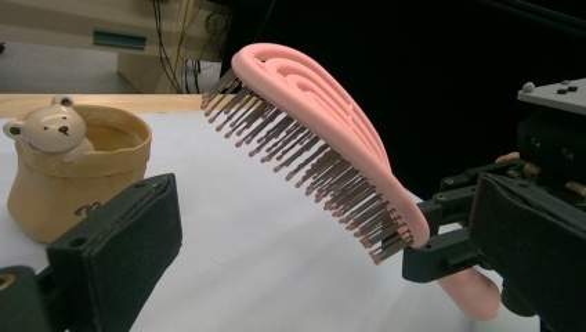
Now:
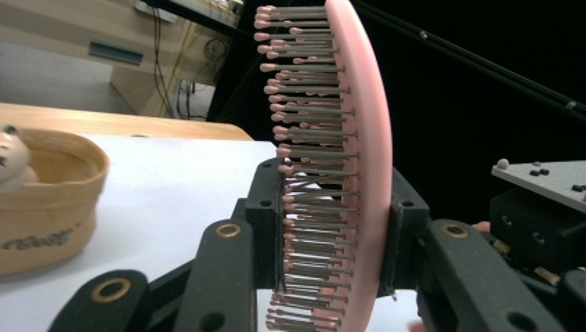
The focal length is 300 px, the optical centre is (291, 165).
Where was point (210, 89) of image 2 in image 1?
[216, 65]
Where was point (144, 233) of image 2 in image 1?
[188, 198]
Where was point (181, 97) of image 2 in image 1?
[189, 78]
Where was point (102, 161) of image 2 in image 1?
[145, 129]
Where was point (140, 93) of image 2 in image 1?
[148, 78]
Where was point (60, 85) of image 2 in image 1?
[70, 79]
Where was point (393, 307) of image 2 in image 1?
hidden
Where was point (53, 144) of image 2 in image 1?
[96, 119]
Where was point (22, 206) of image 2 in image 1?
[86, 174]
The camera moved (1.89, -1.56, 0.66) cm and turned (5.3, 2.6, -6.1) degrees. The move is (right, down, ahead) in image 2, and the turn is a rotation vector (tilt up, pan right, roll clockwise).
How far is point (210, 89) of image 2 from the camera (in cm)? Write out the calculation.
Match in image 1: (216, 65)
Lens distortion: small
With the camera's turn undone = (216, 65) rotated by (-5.3, -2.6, 6.1) degrees = (213, 86)
Shift in x = 213 − 210 = 3 px, too small to triangulate
Depth by eye ≈ 209.5 cm
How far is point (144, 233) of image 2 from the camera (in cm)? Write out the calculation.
Match in image 1: (188, 198)
Lens distortion: small
With the camera's turn undone = (188, 198) rotated by (-5.3, -2.6, 6.1) degrees = (167, 215)
Shift in x = 167 − 144 = 23 px
Pixels from centre = 167 − 291 = -124 px
Depth = (focal length × move right − pixels from centre × move ahead) ÷ shift = (300 × 1.89 − (-124) × 0.66) ÷ 23 = (567 − (-81.84)) ÷ 23 = 648.84 ÷ 23 = 28.2 cm
